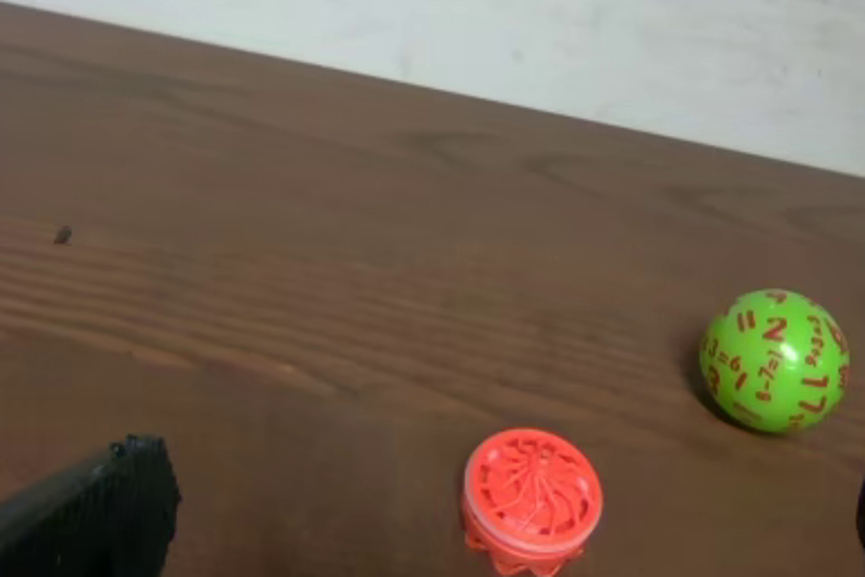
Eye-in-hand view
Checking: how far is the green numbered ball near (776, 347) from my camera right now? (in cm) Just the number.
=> 31.6
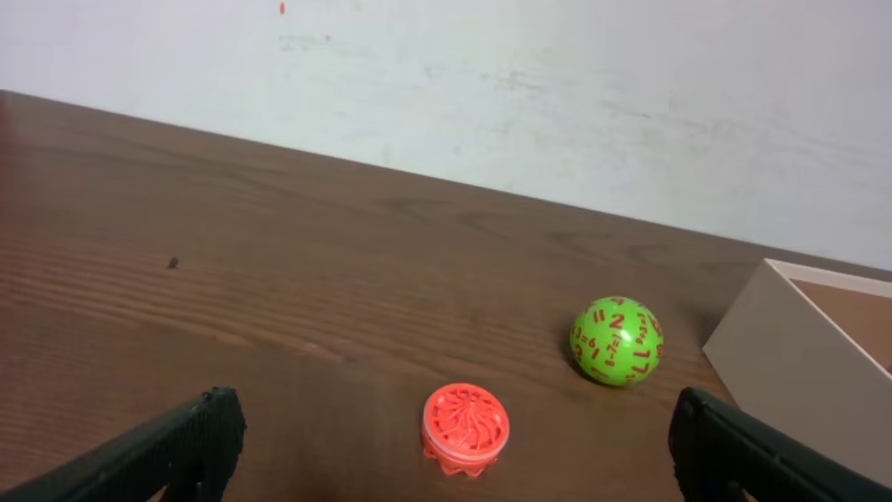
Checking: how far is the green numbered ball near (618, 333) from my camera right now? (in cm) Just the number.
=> 31.6
